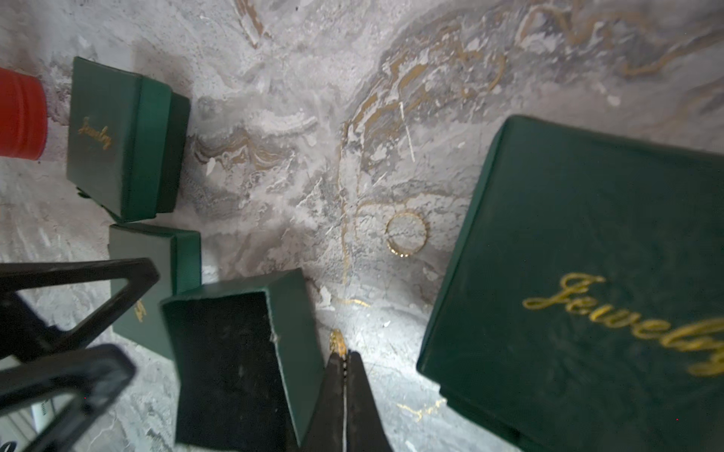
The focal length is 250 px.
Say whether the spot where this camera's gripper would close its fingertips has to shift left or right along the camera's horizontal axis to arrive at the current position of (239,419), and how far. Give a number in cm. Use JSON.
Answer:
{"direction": "left", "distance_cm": 5.6}

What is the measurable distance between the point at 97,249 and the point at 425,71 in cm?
33.1

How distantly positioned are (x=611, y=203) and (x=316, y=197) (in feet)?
0.385

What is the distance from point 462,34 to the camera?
4.29 inches

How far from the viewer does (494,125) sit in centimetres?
10.6

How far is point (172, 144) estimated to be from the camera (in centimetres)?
17.8

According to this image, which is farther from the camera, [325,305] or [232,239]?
[232,239]

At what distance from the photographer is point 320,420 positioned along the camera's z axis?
0.064 m

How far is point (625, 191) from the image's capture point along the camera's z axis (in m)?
0.064

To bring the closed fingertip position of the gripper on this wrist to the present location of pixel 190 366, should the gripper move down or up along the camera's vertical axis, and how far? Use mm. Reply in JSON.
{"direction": "down", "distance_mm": 24}

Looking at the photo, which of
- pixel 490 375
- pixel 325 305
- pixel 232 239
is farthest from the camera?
pixel 232 239

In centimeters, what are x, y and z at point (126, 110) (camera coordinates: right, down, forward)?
(-13.5, -6.4, 15.4)

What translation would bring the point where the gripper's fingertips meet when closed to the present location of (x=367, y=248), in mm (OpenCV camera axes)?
(10, -38, 38)

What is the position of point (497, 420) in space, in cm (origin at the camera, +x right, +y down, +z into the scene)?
(4.9, 6.0, 8.2)

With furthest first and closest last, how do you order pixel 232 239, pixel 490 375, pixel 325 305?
pixel 232 239 > pixel 325 305 > pixel 490 375

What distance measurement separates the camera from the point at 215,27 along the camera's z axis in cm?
16.9

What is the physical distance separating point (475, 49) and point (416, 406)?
0.158 m

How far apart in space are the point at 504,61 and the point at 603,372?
4.16 inches

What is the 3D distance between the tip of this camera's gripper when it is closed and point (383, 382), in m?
0.051

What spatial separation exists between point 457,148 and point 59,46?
0.408 meters

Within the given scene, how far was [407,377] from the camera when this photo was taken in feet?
0.421

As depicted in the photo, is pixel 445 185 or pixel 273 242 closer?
pixel 445 185

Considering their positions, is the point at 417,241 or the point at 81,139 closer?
the point at 417,241

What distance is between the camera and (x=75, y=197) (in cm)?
26.9

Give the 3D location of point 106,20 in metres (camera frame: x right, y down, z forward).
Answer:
(-0.214, -0.168, 0.224)

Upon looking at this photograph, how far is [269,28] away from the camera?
151 mm

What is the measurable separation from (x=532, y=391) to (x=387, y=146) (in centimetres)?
10.3
